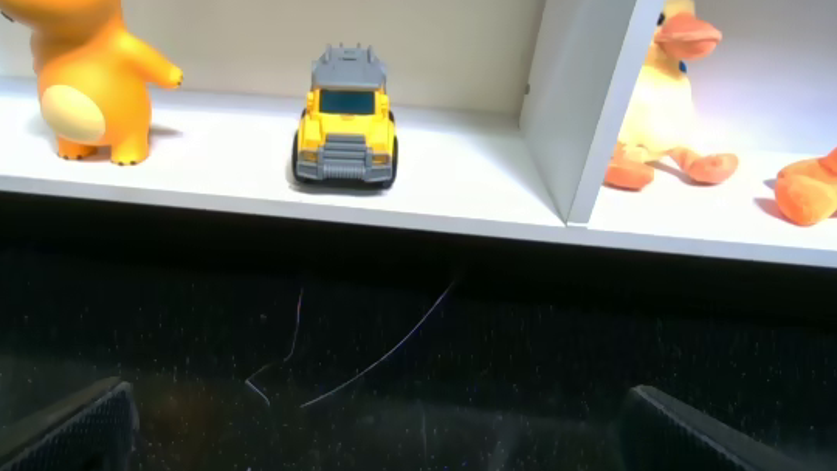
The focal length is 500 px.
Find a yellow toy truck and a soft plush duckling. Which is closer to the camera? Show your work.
Yellow toy truck: pixel (344, 151), depth ≈ 28.7 cm
Soft plush duckling: pixel (657, 127), depth ≈ 33.2 cm
Comparison: 28.7 < 33.2
Answer: yellow toy truck
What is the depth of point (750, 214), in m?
0.311
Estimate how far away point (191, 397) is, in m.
0.293
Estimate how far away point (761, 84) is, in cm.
38.2
